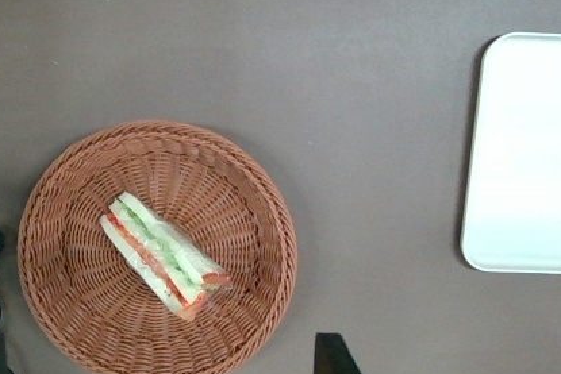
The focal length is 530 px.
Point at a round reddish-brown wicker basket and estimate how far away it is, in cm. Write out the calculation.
Pixel: (93, 305)
Opposite edges: (19, 255), (296, 255)
Apparent size = 296 − 19 = 277 px
Physical size ≈ 28.8 cm
Depth = focal length × physical size ÷ apparent size = 530 × 28.8 ÷ 277 = 55.1 cm
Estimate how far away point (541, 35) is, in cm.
55.7
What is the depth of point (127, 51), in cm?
56.9
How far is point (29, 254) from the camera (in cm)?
54.9
